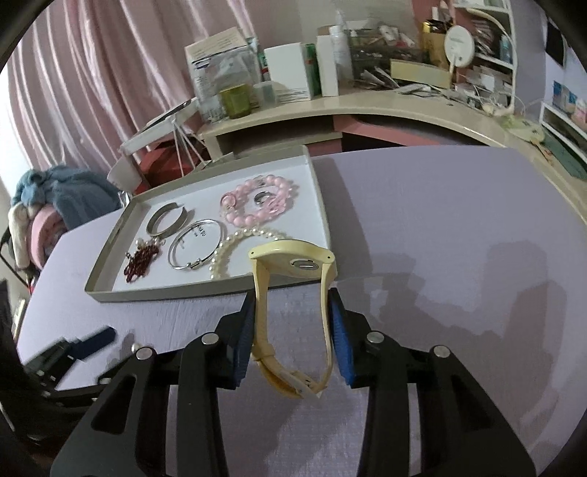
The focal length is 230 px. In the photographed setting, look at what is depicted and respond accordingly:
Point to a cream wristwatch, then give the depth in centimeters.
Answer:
(294, 264), 12.1 centimeters

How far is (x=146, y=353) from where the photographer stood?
62 mm

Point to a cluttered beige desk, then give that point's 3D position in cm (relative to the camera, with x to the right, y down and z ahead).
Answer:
(367,106), at (18.4, -32.8, 47.3)

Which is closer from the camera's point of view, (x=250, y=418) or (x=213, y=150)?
(x=250, y=418)

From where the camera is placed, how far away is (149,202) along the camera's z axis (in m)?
0.318

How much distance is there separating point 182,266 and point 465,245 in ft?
0.916

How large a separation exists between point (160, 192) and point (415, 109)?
0.577 meters

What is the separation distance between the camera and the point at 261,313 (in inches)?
4.53

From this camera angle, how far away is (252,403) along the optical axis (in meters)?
0.121

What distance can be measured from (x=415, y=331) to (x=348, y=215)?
12.6 cm

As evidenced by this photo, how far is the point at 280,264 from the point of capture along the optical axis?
0.402 ft

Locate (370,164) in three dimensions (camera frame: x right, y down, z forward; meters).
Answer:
(0.100, -0.096, 0.269)

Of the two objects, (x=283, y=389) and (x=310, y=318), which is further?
(x=310, y=318)

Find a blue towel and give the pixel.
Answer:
(62, 195)

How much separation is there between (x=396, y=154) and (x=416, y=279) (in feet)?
0.645

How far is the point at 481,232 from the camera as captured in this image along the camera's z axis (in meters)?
0.167

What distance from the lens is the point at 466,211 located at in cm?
18.7

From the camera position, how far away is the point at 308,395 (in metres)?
0.093

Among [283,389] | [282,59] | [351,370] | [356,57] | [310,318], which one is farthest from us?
[356,57]

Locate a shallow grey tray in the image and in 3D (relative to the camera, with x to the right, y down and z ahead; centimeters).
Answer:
(206, 290), at (-7.1, 4.2, 17.2)

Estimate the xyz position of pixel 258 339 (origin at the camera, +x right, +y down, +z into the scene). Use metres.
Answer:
(-0.018, 0.052, 0.107)
